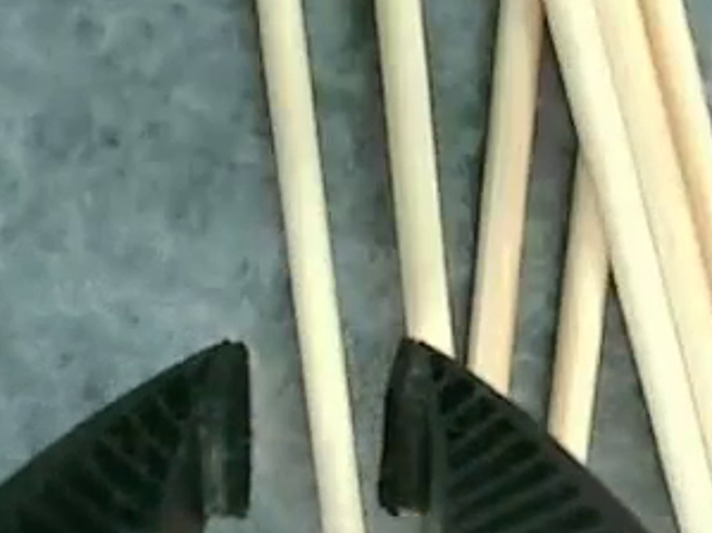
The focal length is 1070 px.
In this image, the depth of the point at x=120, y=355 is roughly 0.144 m.
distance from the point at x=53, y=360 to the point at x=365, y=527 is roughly 0.048 m
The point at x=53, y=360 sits 0.143 m from the camera.
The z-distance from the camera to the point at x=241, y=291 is 0.145 m.
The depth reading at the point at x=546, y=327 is 0.150 m.
